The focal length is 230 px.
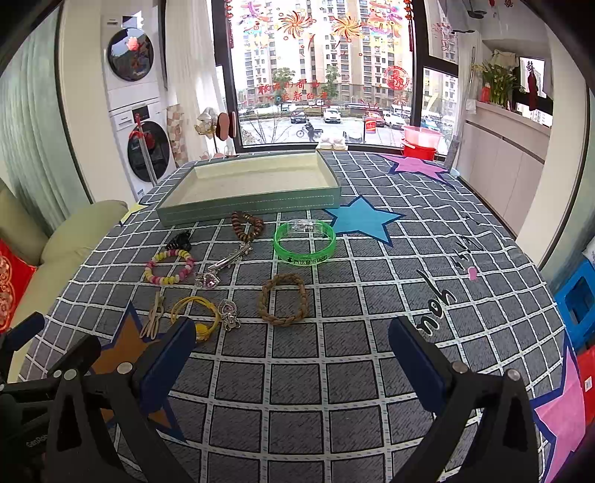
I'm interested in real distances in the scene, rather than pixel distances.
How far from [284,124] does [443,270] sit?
7.065 feet

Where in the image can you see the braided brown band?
[285,303]

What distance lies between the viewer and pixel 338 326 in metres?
0.19

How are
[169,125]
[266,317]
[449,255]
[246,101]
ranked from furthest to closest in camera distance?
[246,101]
[169,125]
[449,255]
[266,317]

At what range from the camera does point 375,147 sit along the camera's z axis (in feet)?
6.25

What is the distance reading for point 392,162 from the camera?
50.0 cm

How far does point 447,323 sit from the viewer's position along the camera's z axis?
175mm

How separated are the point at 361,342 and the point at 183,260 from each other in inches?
8.92

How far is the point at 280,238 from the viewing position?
0.929 feet

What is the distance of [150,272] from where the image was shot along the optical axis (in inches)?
9.70

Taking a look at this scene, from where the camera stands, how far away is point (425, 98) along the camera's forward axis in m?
1.49

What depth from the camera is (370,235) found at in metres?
0.28

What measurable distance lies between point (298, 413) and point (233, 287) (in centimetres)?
14.1

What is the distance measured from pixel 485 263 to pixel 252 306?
302 mm

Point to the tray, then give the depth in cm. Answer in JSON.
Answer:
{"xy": [253, 208], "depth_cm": 32.8}

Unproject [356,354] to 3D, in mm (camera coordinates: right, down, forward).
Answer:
(53, 81, 167)

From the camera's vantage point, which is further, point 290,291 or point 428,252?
point 428,252

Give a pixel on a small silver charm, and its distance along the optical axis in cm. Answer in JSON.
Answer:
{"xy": [230, 316], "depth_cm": 19.7}

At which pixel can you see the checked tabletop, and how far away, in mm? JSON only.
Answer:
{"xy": [335, 372], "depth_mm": 157}

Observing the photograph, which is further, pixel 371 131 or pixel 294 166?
pixel 371 131

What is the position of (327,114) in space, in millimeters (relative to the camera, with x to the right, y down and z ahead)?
(343, -1305, 1847)
